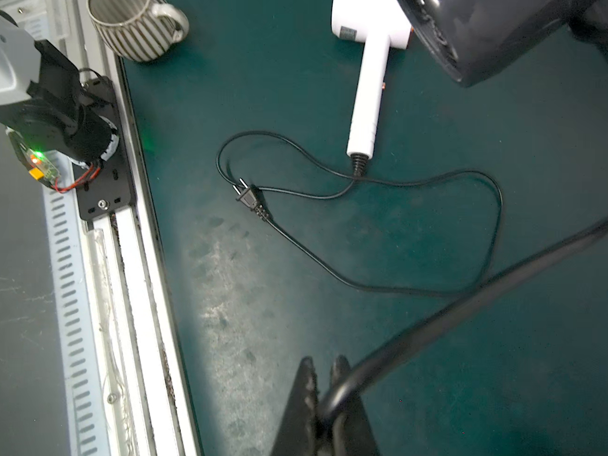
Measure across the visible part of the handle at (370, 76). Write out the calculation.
Real size: about 16.1 cm
Edge pixels: (359, 153), (378, 32)
Apparent size = sqrt((378 - 359)^2 + (153 - 32)^2) = 122 px
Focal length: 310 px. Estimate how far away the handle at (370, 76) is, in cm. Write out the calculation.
Distance = focal length * real size / apparent size = 310 * 16.1 / 122 = 40.9 cm
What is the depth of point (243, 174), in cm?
44.0
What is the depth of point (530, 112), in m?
0.445
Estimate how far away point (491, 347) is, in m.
0.366
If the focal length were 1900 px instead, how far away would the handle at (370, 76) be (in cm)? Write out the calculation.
Distance = focal length * real size / apparent size = 1900 * 16.1 / 122 = 250.7 cm
